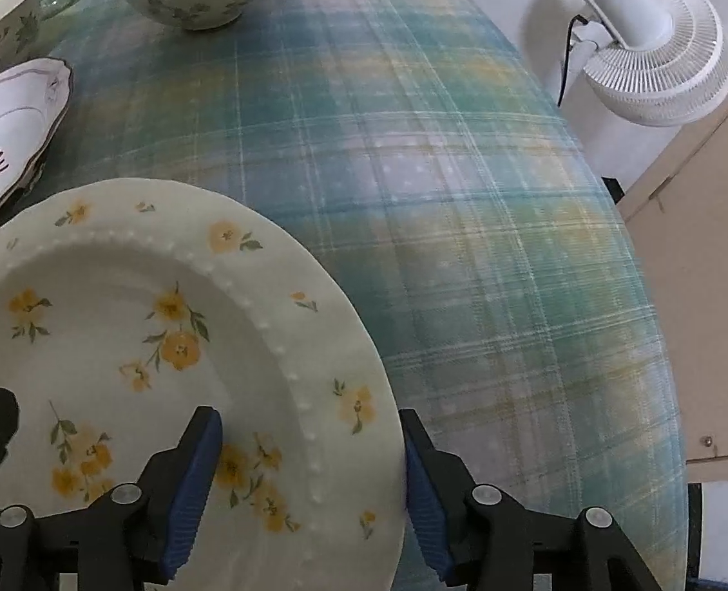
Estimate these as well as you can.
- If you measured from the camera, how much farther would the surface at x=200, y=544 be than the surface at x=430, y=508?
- About 0.8 in further away.
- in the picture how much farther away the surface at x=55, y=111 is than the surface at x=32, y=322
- Roughly 1.3 in.
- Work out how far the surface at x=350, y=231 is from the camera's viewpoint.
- It's roughly 6.6 in from the lens.
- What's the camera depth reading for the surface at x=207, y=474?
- Roughly 3.6 in.
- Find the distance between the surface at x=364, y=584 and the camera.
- The surface at x=364, y=584 sits about 3.4 in away.
